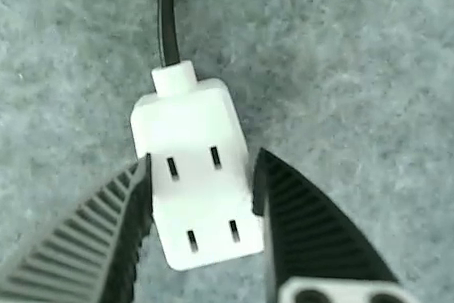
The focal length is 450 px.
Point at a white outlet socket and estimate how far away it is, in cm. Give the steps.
Pixel: (195, 179)
Edge pixels: (169, 66), (221, 261)
Size in pixels = sqrt((221 - 169)^2 + (261 - 66)^2) = 202 px
Real size: about 5.3 cm
Depth = focal length * real size / size in pixels = 450 * 5.3 / 202 = 11.8 cm
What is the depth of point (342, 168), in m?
0.144
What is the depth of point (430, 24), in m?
0.134
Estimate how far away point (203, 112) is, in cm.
11.5
